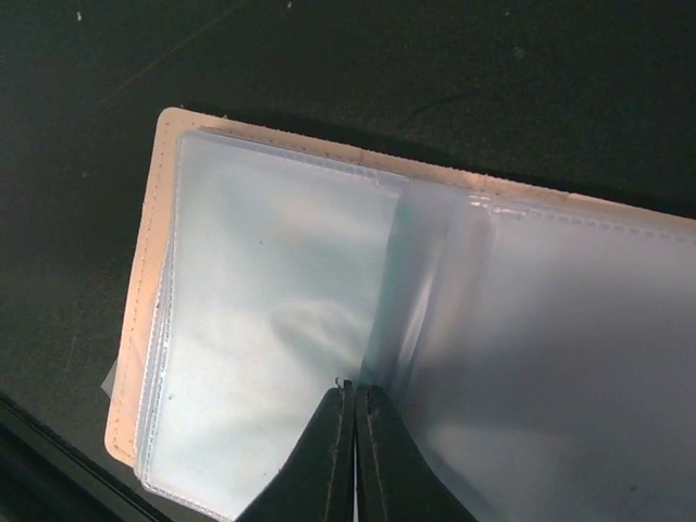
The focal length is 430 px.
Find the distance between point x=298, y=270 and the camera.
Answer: Approximately 96 millimetres.
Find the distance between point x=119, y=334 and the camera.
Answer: Approximately 132 millimetres.
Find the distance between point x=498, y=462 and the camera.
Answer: Approximately 81 millimetres.
